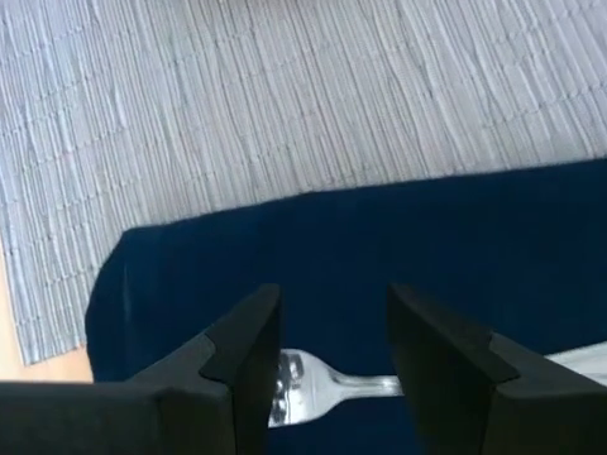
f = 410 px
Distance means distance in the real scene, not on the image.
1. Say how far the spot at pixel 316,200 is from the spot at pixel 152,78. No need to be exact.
approximately 10 centimetres
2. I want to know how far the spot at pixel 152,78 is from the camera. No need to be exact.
approximately 19 centimetres
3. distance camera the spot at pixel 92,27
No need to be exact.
approximately 19 centimetres
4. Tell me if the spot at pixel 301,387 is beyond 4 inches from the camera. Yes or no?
yes
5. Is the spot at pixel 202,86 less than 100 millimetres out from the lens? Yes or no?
no
